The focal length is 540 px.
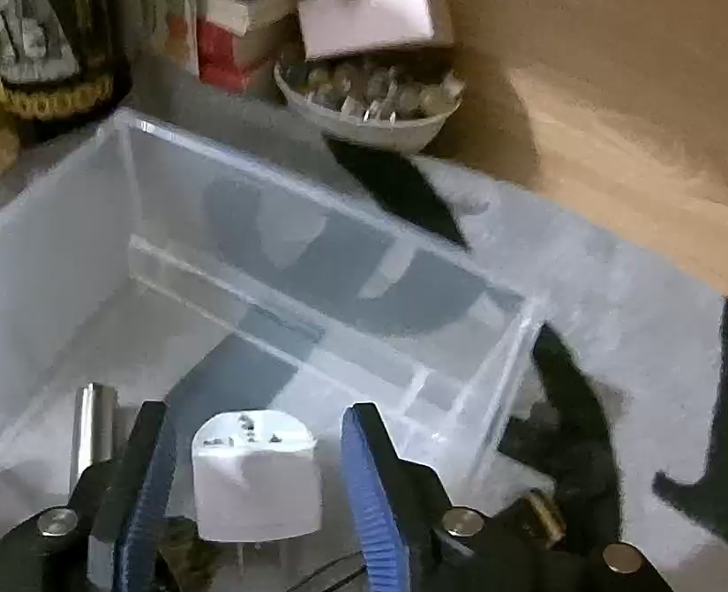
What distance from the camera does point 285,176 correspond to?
172 millimetres

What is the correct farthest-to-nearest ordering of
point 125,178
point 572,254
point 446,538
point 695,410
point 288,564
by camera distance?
point 572,254
point 695,410
point 125,178
point 288,564
point 446,538

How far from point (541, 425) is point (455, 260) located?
86mm

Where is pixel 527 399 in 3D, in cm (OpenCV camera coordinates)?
(7.2, 4.4, 22.7)

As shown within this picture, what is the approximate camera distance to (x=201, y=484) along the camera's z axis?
5.50 inches

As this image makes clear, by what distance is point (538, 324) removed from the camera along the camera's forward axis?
15.6cm

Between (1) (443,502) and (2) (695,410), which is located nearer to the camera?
(1) (443,502)

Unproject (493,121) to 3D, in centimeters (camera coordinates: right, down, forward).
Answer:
(9.0, -11.5, 34.6)

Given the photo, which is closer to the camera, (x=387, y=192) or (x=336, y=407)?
(x=336, y=407)

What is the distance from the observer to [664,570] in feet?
0.612

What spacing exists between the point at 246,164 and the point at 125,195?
6.2 centimetres

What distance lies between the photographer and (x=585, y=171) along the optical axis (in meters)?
0.339

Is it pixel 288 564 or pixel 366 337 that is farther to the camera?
pixel 366 337

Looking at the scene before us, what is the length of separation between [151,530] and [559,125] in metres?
0.333

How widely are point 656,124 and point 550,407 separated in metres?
0.203

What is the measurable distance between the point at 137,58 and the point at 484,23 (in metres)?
0.212

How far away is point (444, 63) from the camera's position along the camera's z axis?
0.308 m

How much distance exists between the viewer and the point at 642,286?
282 mm

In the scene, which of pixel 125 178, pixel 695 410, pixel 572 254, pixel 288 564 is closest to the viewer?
pixel 288 564

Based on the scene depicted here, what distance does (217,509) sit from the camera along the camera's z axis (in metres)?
0.139

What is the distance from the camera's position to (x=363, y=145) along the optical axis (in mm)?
282

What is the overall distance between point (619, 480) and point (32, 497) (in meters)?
0.236

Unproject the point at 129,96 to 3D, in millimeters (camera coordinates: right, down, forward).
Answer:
(-125, -110, 263)
